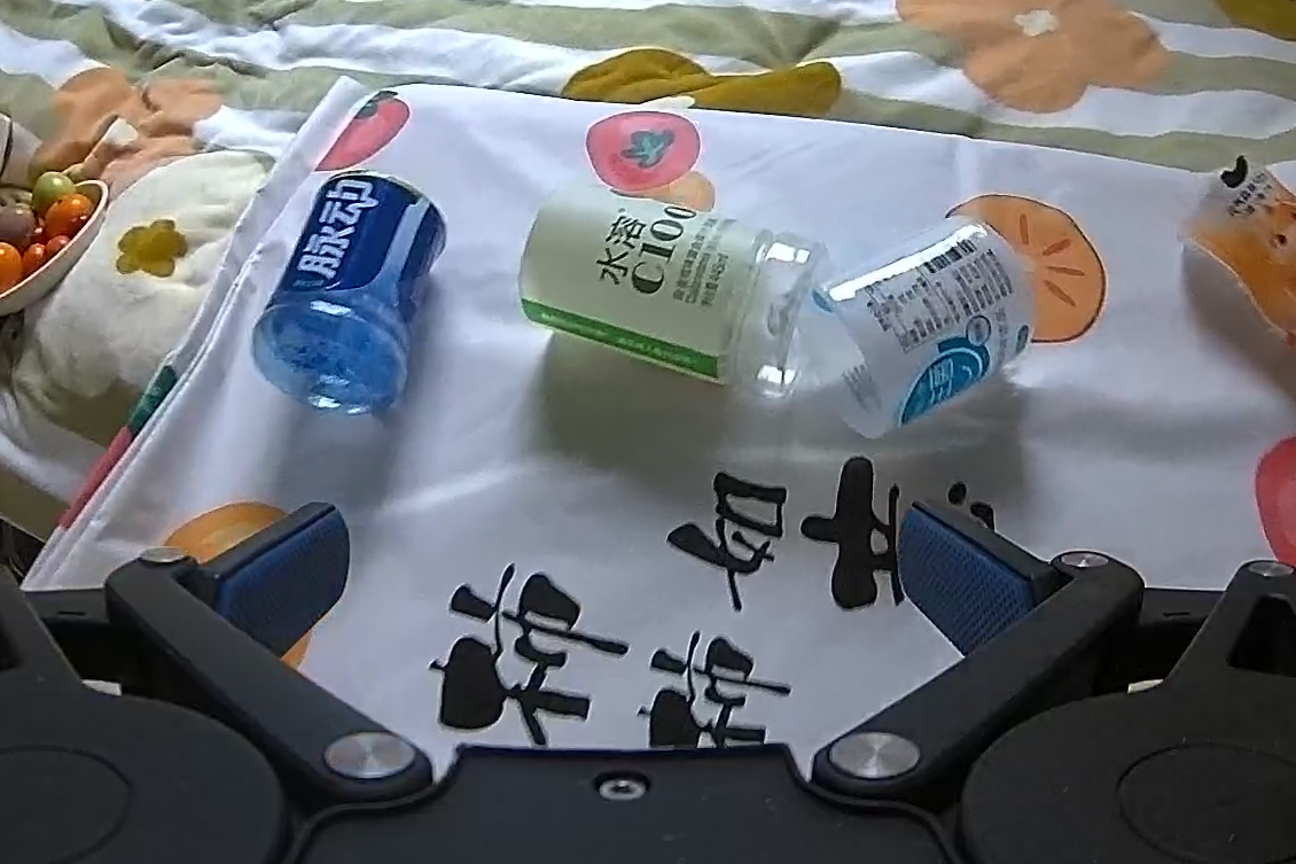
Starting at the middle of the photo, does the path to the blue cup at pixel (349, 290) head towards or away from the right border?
away from
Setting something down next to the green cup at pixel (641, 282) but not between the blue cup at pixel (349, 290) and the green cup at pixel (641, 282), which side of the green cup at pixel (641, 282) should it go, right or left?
right
